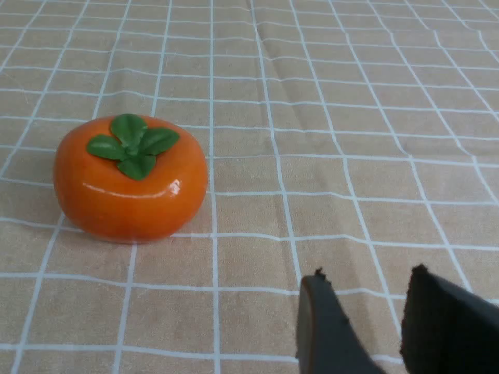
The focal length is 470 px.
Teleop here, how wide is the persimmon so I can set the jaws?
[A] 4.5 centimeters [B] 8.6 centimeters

[B]

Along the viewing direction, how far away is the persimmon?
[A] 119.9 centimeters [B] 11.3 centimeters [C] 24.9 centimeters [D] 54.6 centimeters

[C]

